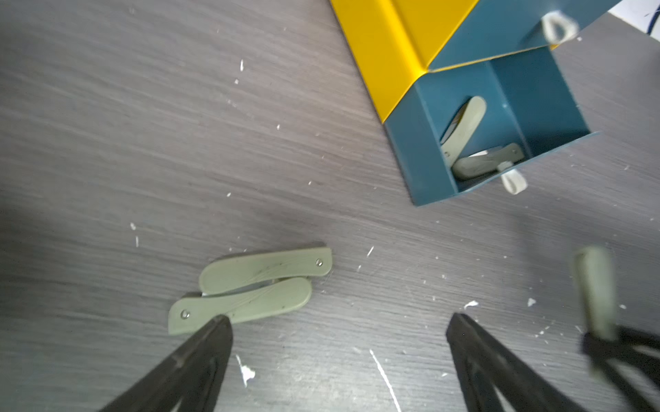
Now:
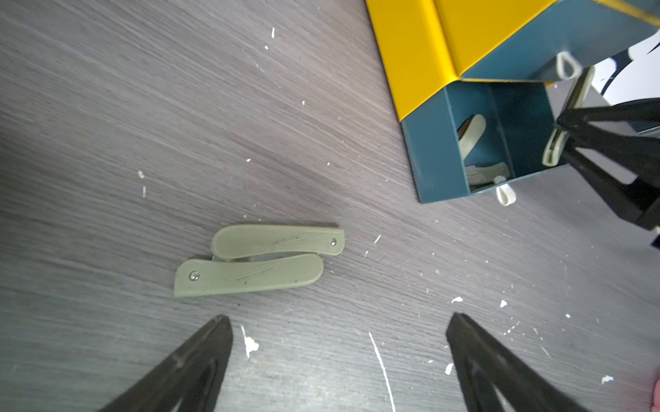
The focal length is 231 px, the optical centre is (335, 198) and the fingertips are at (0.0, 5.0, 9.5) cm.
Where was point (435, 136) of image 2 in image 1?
[414, 135]
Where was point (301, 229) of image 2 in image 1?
[285, 255]
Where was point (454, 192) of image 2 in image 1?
[443, 192]
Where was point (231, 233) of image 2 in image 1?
[217, 269]
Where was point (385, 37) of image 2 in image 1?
[356, 40]
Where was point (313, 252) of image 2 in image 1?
[299, 276]
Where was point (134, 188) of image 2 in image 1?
[128, 239]
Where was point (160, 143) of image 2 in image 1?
[146, 195]
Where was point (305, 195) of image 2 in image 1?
[289, 219]
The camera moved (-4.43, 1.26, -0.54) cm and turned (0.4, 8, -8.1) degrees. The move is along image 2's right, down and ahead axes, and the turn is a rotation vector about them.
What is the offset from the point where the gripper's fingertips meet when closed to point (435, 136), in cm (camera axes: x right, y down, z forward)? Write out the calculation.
Match in image 1: (414, 135)
Lens distortion: small
With the camera's turn undone = (414, 135) rotated by (-0.4, -8, 8.1) degrees = (387, 148)
Disparity in x = 387 - 435 = -48 px
Pixels from centre = 387 - 335 = 52 px
Depth = (focal length * move right - pixels from centre * move ahead) / disparity = (231 * (-4.43) - 52 * (-0.54)) / (-48) = (-1023.33 - (-28.08)) / (-48) = -995.25 / (-48) = 20.7 cm
Right of the camera: about 8.9 cm
Down from the camera: about -5.2 cm
Offset = (right, down, depth) - fingertips = (8.9, -5.2, 20.7) - (0.0, 5.0, 9.5) = (8.9, -10.2, 11.2) cm
If I closed now, would that point be between the fingertips? no
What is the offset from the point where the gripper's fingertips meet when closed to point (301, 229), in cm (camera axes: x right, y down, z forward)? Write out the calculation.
Match in image 1: (285, 255)
Lens distortion: small
With the camera's turn undone = (285, 255) rotated by (-0.4, -8, 8.1) degrees = (242, 249)
Disparity in x = 242 - 301 = -59 px
Pixels from centre = 242 - 335 = -93 px
Depth = (focal length * move right - pixels from centre * move ahead) / disparity = (231 * (-4.43) - (-93) * (-0.54)) / (-59) = (-1023.33 - 50.22) / (-59) = -1073.55 / (-59) = 18.2 cm
Right of the camera = (x - centre x) * depth / focal length = (301 - 335) * 18.2 / 231 = -2.7 cm
Down from the camera = (y - centre y) * depth / focal length = (229 - 198) * 18.2 / 231 = 2.4 cm
Offset = (right, down, depth) - fingertips = (-2.7, 2.4, 18.2) - (0.0, 5.0, 9.5) = (-2.7, -2.6, 8.7) cm
If I closed now, would that point be between the fingertips? no
